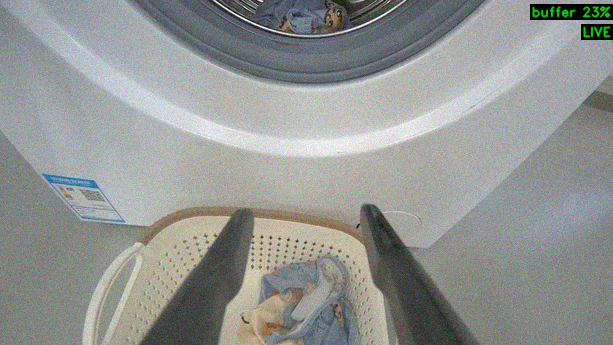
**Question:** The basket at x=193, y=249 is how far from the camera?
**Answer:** roughly 337 mm

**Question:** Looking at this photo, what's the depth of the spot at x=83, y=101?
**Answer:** roughly 262 mm

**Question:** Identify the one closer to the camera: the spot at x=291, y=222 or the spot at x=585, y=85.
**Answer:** the spot at x=585, y=85

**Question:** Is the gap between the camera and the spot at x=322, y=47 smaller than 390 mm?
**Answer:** yes

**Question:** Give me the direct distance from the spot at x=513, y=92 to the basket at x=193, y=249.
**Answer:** roughly 382 mm

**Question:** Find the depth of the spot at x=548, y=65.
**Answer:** roughly 216 mm

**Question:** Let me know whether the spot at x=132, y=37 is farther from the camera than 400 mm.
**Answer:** no

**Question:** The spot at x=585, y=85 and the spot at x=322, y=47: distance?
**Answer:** roughly 241 mm

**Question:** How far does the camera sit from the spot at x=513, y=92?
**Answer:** roughly 237 mm

